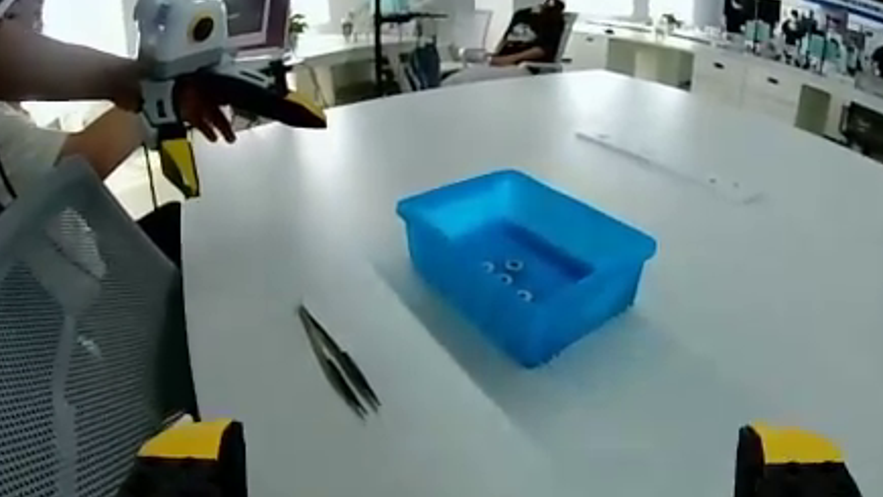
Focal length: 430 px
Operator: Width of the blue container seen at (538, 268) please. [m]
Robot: About 0.17 m across.
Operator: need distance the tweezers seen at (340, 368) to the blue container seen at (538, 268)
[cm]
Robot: The distance is about 17 cm.
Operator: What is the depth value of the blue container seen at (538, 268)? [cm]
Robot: About 34 cm from the camera.
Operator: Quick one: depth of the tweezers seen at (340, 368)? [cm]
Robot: Approximately 25 cm.
